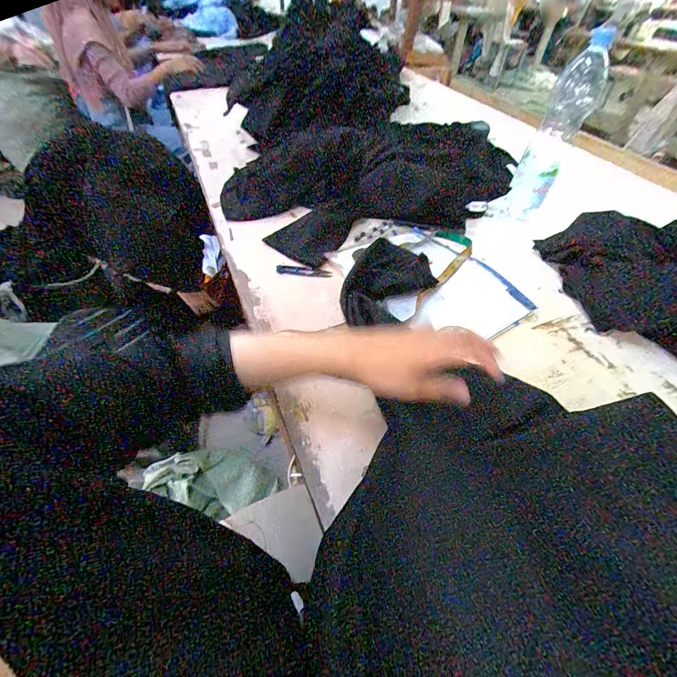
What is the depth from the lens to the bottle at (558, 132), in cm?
72.1
